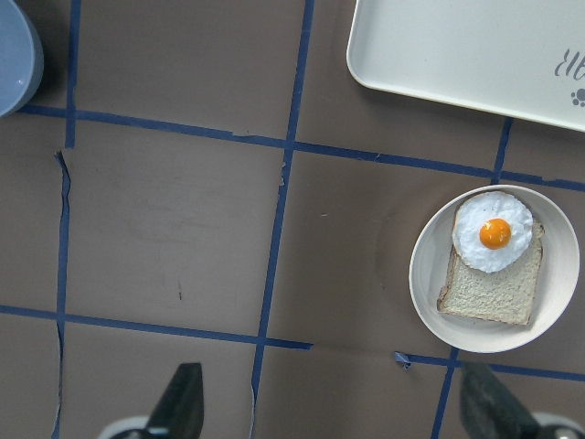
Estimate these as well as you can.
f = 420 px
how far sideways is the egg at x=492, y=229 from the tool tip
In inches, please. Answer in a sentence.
The left/right gap between the gripper fingers and the egg at x=492, y=229 measures 8.0 inches to the right.
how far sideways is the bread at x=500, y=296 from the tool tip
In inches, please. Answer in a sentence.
The left/right gap between the gripper fingers and the bread at x=500, y=296 measures 9.0 inches to the right.
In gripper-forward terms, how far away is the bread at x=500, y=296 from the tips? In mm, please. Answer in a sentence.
The approach-axis offset between the TCP and the bread at x=500, y=296 is 329 millimeters.
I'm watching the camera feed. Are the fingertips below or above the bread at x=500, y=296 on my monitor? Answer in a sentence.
The fingertips appear below the bread at x=500, y=296 in the frame.
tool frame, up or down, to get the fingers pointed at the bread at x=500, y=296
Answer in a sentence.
For pointing at the bread at x=500, y=296, the required vertical shift in the gripper's frame is down.
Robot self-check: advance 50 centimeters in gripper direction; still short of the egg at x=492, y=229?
no
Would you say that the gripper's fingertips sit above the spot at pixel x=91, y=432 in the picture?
Yes.
